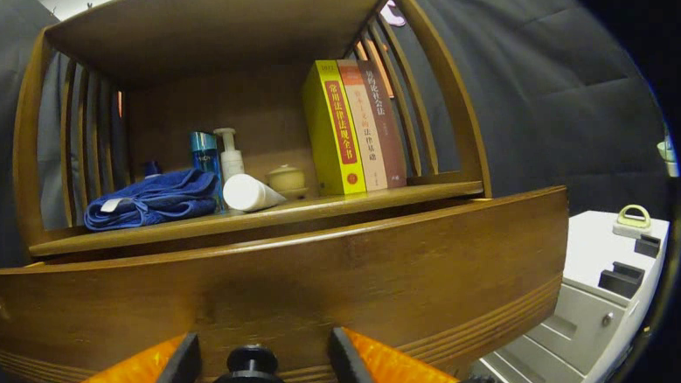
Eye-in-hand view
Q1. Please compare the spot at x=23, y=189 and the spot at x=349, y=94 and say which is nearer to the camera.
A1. the spot at x=23, y=189

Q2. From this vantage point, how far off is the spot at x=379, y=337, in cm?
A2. ~15.8 centimeters

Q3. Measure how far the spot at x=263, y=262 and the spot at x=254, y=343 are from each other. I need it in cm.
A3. ~5.6 centimeters

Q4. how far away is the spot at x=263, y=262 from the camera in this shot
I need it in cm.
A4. ~13.9 centimeters

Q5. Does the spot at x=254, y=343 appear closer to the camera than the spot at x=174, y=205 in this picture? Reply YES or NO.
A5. YES

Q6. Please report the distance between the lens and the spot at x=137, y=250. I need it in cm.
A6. ~22.8 centimeters

